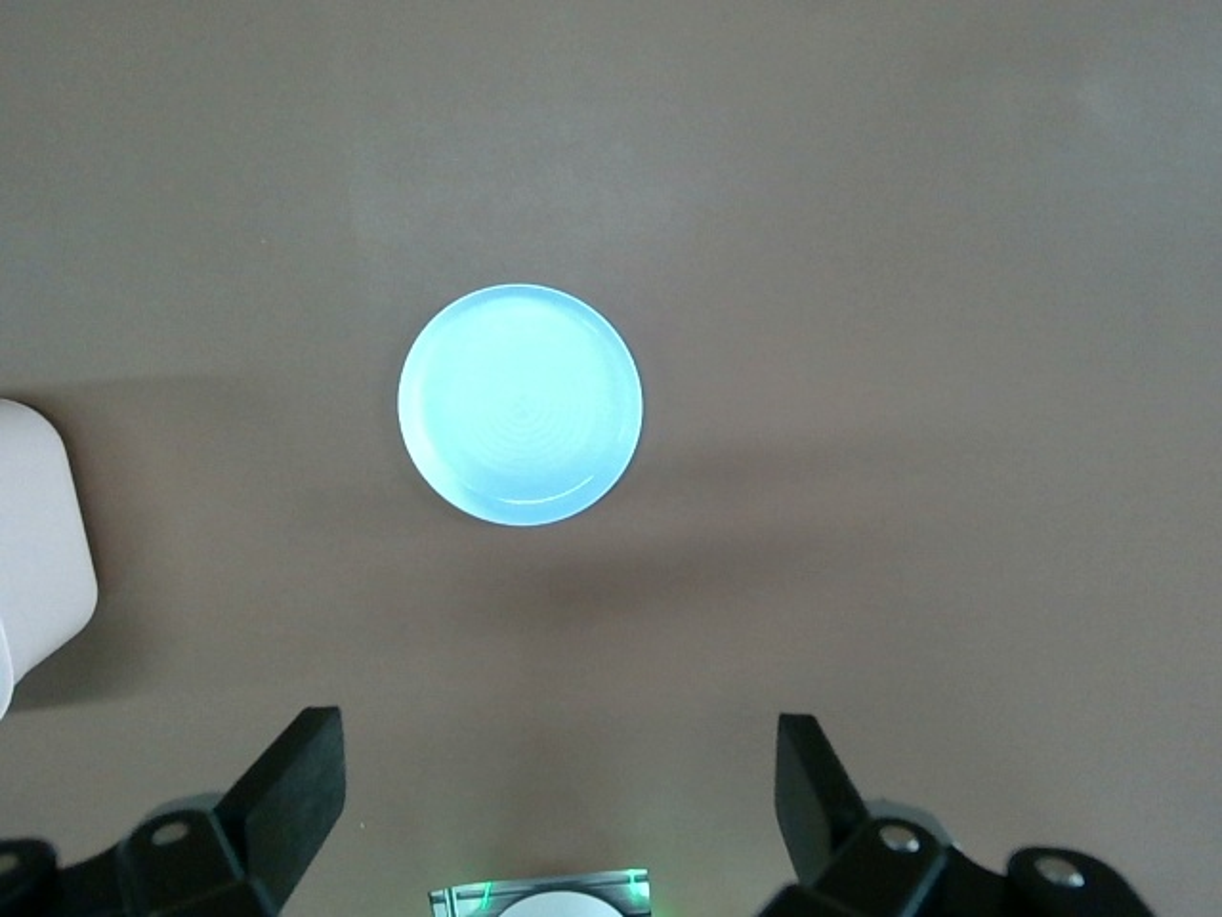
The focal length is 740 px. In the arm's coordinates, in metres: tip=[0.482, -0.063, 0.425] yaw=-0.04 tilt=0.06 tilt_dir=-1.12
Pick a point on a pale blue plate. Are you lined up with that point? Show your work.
Pale blue plate: pixel (518, 402)
Going straight down, the gripper lands at: (580, 445)
Gap right in the image ≈ -0.047 m
Gap up in the image ≈ 0.035 m
Image right, in the arm's axes = (cos(yaw), sin(yaw)) = (cos(-0.04), sin(-0.04)) = (0.999, -0.040)
Image up, in the arm's axes = (-sin(yaw), cos(yaw)) = (0.040, 0.999)
Move = gap right × image right + gap up × image up = -0.047 × (0.999, -0.040) + 0.035 × (0.040, 0.999) = (-0.046, 0.037) m
Goal = tip + move = (0.482, -0.063) + (-0.046, 0.037) = (0.436, -0.026) m
Distance to move = √((-0.046)² + 0.037²) = 0.059 m
Lined up (within 0.02 m)? 0.059 ≥ 0.02, so no
